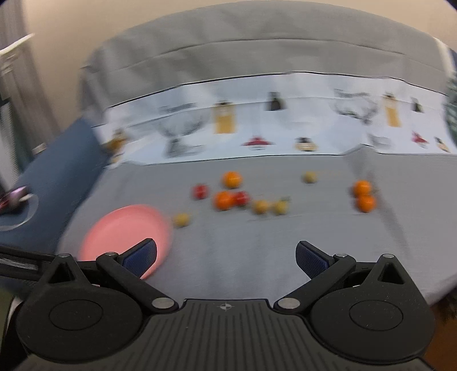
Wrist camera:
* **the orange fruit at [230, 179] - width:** 46 mm.
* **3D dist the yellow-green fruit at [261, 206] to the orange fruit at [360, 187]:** 223 mm.
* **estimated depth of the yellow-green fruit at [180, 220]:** 425 mm.
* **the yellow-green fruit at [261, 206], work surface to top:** 16 mm.
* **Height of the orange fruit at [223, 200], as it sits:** 22 mm.
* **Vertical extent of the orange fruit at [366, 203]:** 21 mm.
